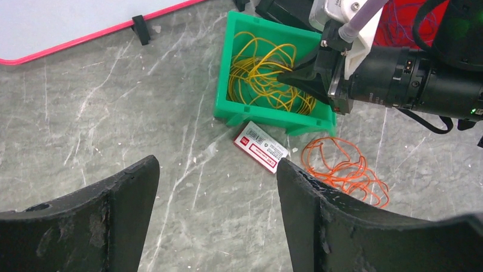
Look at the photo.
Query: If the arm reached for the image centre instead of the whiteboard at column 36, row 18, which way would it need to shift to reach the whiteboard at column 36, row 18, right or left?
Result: left
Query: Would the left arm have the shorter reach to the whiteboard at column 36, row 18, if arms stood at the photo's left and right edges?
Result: yes
